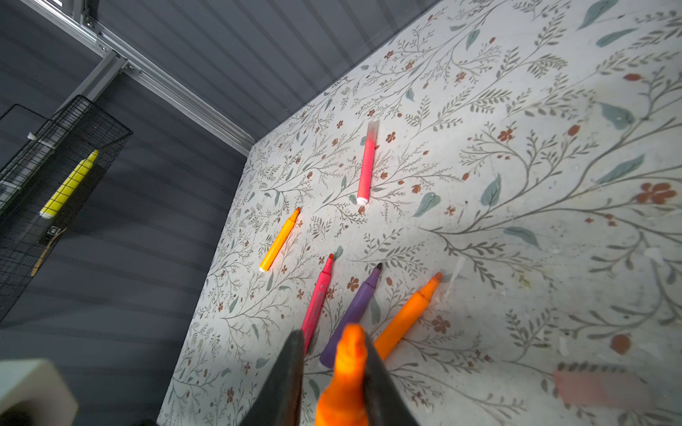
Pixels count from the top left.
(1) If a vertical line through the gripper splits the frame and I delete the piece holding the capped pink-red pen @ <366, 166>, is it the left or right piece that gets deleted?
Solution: right
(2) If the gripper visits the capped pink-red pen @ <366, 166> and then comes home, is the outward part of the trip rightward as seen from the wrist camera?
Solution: yes
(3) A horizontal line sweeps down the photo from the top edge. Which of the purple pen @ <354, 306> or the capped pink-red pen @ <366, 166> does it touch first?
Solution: the capped pink-red pen
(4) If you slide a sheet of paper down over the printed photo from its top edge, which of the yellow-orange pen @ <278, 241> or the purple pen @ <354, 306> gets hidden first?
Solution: the yellow-orange pen
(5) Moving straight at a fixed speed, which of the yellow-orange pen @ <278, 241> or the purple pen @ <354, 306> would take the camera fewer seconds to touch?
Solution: the purple pen
